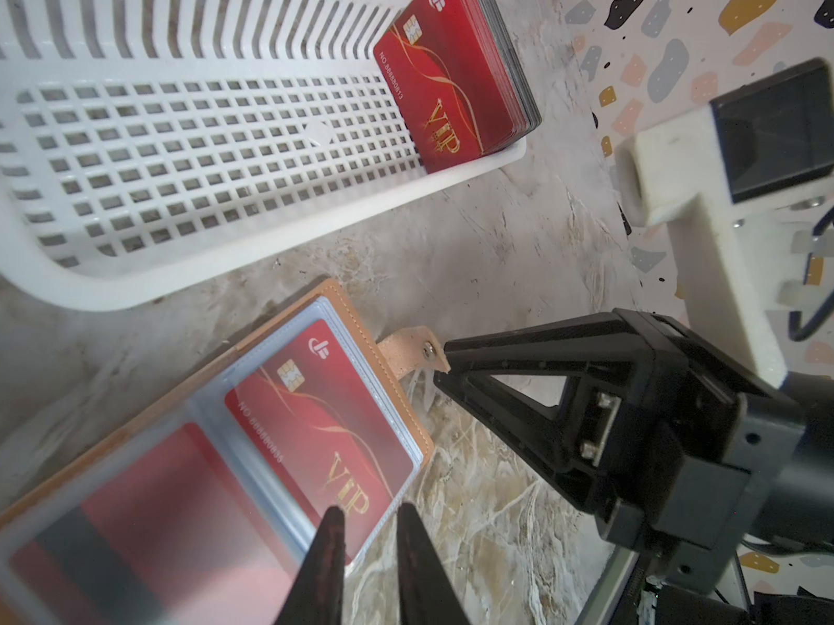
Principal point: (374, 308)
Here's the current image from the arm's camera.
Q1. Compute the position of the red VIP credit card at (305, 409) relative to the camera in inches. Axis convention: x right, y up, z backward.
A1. (-1.1, -1.3, -5.7)

